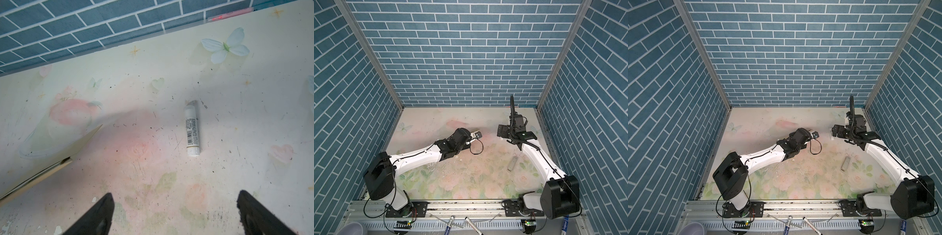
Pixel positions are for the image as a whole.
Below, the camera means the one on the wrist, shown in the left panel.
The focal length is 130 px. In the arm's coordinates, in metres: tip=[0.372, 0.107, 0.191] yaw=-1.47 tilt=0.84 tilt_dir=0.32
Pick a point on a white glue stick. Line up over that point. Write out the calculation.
White glue stick: pixel (192, 130)
Going straight down, the gripper lands at: (194, 182)
Error right in the image: about 0.004 m
Error up in the image: about 0.091 m
Image right, in the arm's axes = (cos(yaw), sin(yaw)) = (cos(-1.47), sin(-1.47)) = (0.101, -0.995)
Image up, in the arm's axes = (-sin(yaw), cos(yaw)) = (0.995, 0.101)
Move = error right * image right + error up * image up = 0.004 * (0.101, -0.995) + 0.091 * (0.995, 0.101) = (0.091, 0.005) m
Target = tip + move = (0.372, 0.107) + (0.091, 0.005) = (0.463, 0.112) m
Distance to move = sqrt(0.091^2 + 0.005^2) = 0.091 m
Lined up before the move (within 0.02 m)? 0.091 >= 0.02, so no
